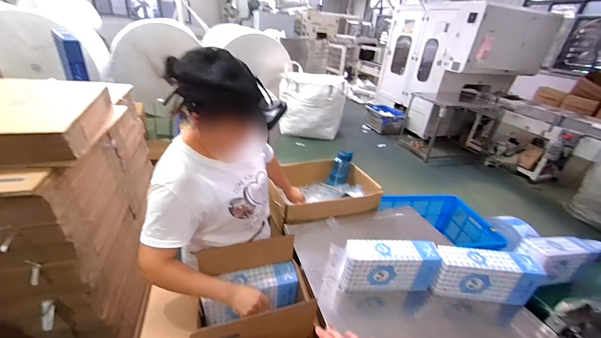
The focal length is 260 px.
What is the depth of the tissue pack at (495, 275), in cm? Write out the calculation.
Edge pixels: (439, 270), (543, 281)
Physical size ≈ 39.6 cm
Size in pixels = √((543 - 439)² + (281 - 270)²) = 105 px
Depth = focal length × physical size / size in pixels = 260 × 39.6 / 105 = 98.1 cm
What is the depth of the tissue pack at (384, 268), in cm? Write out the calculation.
Edge pixels: (344, 265), (441, 265)
Physical size ≈ 36.5 cm
Size in pixels = 441 - 344 = 97 px
Depth = focal length × physical size / size in pixels = 260 × 36.5 / 97 = 97.8 cm
